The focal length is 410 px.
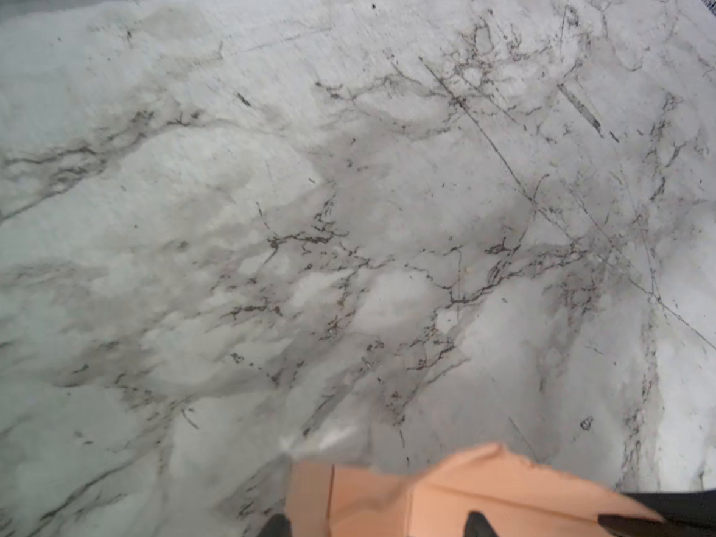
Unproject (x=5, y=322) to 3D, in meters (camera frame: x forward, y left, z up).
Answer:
(0.140, 0.117, -0.017)

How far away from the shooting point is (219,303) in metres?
0.16

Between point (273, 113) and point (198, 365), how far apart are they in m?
0.12

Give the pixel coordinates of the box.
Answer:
(532, 535)

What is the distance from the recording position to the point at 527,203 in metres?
0.24

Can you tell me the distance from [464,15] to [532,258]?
0.17 m

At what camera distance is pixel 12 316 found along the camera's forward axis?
0.463 feet

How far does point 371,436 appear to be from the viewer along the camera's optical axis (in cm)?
15.9

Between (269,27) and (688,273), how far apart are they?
0.29m

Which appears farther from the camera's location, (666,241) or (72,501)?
(666,241)

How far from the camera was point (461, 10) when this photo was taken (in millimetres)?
289

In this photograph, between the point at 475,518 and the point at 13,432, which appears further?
the point at 13,432

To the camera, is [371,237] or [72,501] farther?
[371,237]

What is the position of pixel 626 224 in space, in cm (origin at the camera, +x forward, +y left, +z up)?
(25.7, -17.2, 2.6)

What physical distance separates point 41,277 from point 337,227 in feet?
0.37

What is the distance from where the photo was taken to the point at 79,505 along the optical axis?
0.12 meters

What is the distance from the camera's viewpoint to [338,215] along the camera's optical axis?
0.20 metres

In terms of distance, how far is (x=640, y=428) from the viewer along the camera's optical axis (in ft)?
0.65
